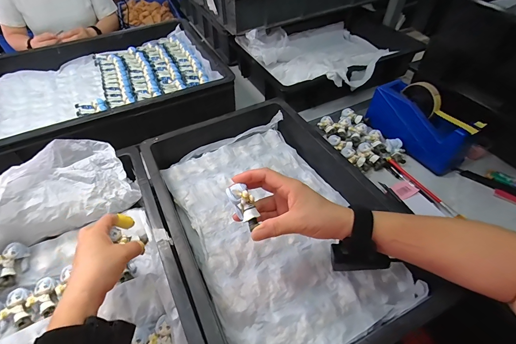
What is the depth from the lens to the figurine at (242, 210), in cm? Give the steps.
Edges: (232, 183), (255, 227)
Physical span across the line of sight ~ 6.0 cm
Span in the image = sqrt((255 - 232)**2 + (227 - 183)**2) = 50 px
Focal length ~ 270 px
Depth = focal length * physical span / span in the image = 270 * 6.0 / 50 = 32.4 cm
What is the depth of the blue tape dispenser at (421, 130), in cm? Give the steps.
Edges: (373, 94), (463, 161)
Physical span across the line of sight ~ 22.8 cm
Span in the image = sqrt((463 - 373)**2 + (161 - 94)**2) = 112 px
Depth = focal length * physical span / span in the image = 270 * 22.8 / 112 = 55.0 cm
